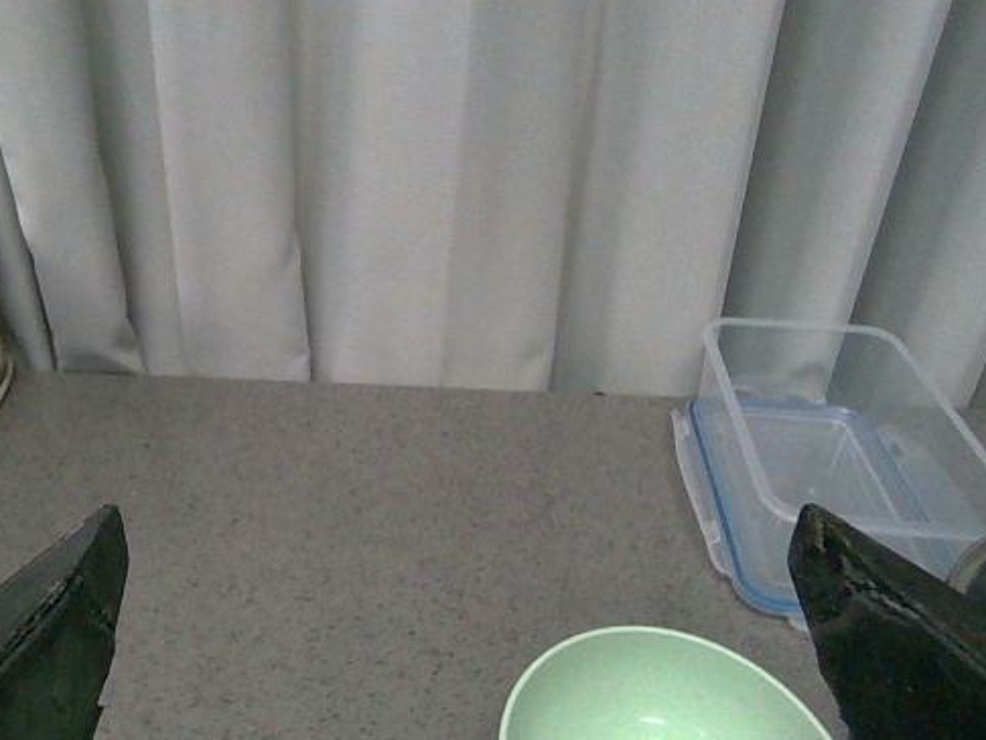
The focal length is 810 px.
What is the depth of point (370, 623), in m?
0.441
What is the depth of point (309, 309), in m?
0.629
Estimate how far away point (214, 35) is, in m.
0.505
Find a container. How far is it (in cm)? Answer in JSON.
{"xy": [810, 414], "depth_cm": 60.0}
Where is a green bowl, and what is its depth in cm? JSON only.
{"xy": [634, 724], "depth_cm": 37.0}
